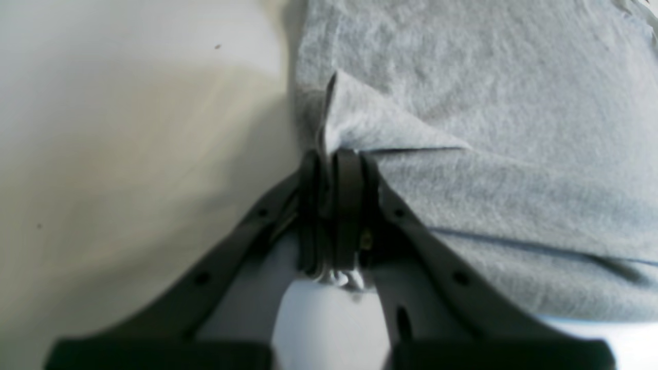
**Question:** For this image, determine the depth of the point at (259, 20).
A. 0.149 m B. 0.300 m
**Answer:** A

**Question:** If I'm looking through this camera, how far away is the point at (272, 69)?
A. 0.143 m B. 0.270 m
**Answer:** A

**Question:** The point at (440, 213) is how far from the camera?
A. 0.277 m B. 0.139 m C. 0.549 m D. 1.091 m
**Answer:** B

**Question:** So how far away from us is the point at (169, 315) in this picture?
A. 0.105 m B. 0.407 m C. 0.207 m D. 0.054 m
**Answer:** D

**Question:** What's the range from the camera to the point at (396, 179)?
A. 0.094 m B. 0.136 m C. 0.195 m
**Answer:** B

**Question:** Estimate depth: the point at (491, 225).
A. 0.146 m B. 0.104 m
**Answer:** A

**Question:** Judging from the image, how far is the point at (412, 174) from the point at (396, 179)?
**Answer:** 0.009 m.

